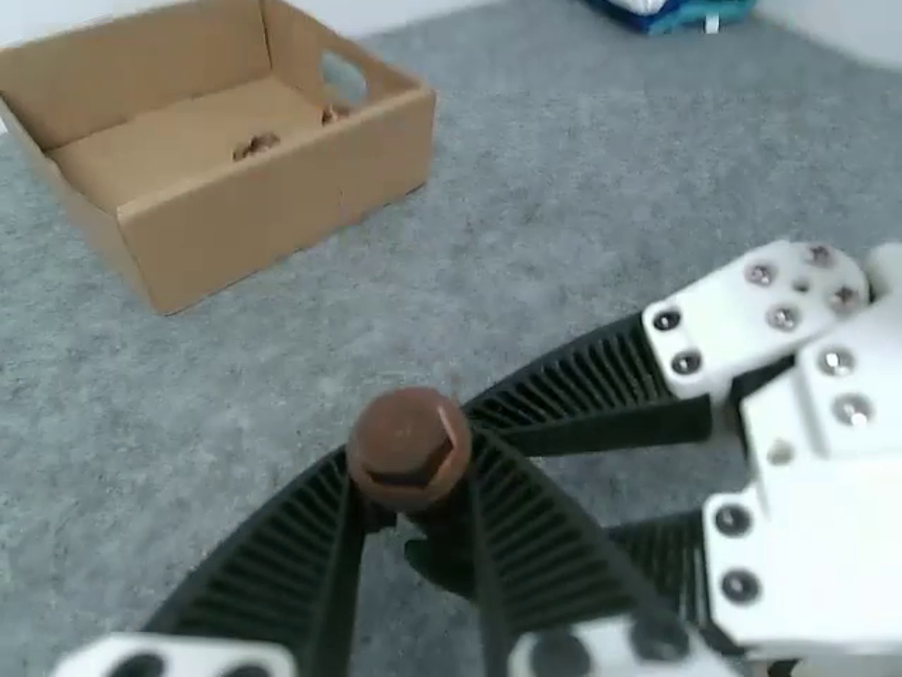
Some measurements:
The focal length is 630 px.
Do you know how wide the bolt at x=408, y=440 is?
(A) 23mm
(B) 49mm

A

What's the z-distance of the bolt at x=408, y=440 from the camera?
(A) 202mm
(B) 115mm

B

